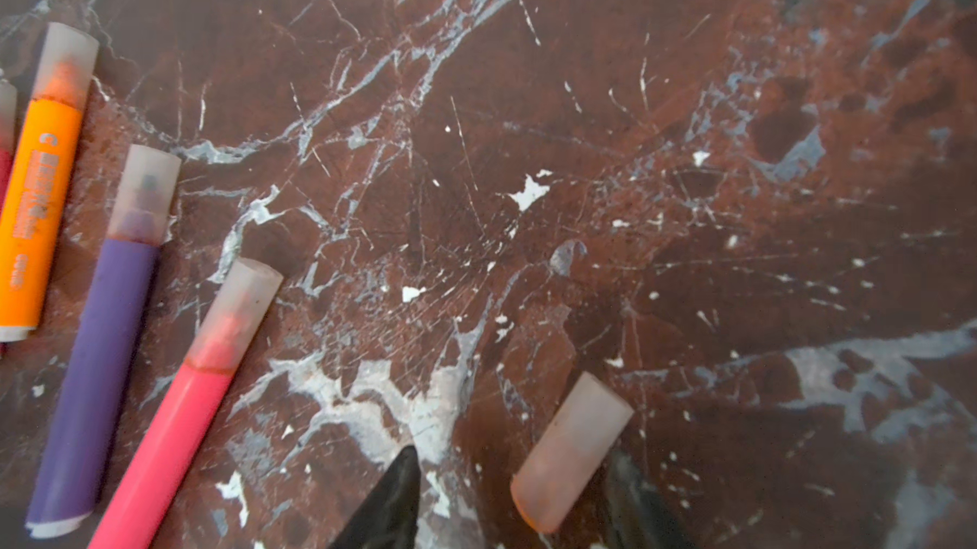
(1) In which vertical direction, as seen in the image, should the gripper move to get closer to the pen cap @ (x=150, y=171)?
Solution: up
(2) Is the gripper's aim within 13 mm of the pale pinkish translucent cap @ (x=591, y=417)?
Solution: no
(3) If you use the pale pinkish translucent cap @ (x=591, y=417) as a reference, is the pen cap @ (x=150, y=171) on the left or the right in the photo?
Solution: left
